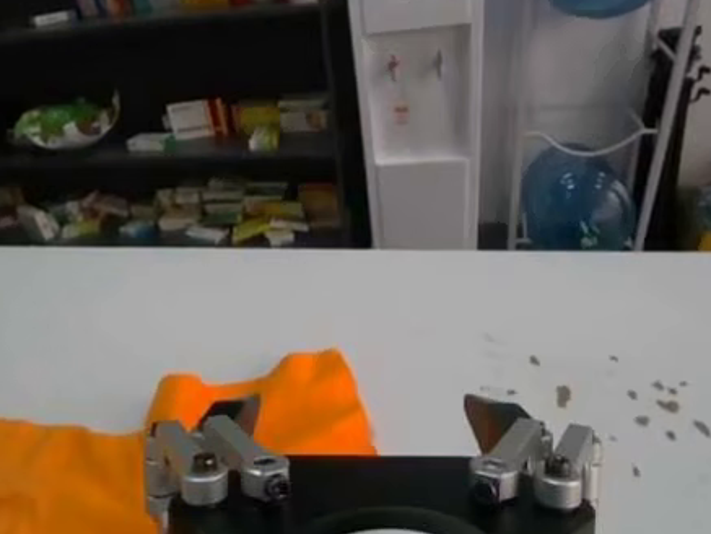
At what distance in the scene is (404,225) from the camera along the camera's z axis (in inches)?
60.19

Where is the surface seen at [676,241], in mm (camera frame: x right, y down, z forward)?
(973, -76, 1645)

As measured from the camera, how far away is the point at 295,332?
38.5 cm

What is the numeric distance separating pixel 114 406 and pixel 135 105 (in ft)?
5.67

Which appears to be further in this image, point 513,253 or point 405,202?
point 405,202

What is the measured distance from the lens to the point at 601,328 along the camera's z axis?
357 millimetres

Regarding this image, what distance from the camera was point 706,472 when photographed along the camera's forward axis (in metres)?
0.27

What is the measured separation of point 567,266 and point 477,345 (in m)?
0.11

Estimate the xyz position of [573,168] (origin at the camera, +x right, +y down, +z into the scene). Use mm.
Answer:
(597, -269, 1486)

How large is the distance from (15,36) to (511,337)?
1768 mm

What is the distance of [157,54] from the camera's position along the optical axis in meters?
1.71

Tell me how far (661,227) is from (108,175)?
193.0 cm

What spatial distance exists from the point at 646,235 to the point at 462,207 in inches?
22.41

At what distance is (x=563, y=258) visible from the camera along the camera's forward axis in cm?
42.5

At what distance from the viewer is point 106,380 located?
0.37 m

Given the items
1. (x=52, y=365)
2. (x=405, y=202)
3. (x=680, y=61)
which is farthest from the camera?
(x=405, y=202)

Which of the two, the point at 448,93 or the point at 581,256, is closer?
the point at 581,256

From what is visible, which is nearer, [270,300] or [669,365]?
[669,365]

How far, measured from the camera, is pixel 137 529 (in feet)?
0.89

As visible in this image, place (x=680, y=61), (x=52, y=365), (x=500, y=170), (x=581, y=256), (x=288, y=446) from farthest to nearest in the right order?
(x=500, y=170)
(x=680, y=61)
(x=581, y=256)
(x=52, y=365)
(x=288, y=446)

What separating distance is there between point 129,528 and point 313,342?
160 mm

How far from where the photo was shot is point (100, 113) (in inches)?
71.08

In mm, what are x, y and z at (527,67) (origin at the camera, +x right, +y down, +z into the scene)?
(499, -578, 1572)
